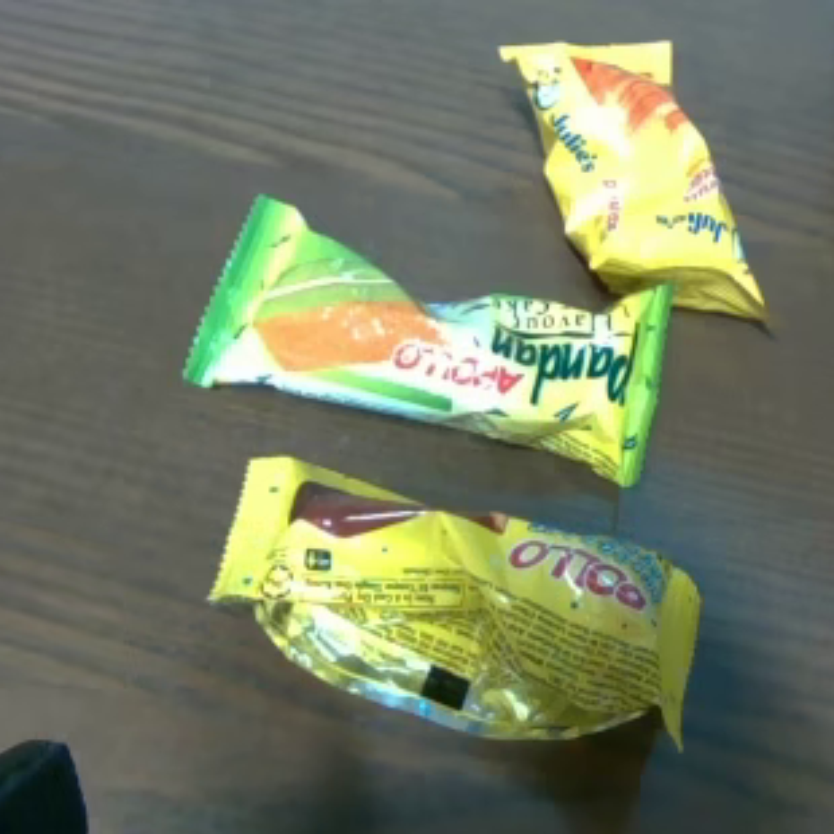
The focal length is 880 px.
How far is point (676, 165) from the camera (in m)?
0.262
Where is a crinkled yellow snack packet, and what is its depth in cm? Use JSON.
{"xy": [507, 628], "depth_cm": 18.4}
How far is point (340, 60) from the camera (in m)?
0.322
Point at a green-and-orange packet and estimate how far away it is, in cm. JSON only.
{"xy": [531, 372], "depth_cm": 22.3}
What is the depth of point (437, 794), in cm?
18.8
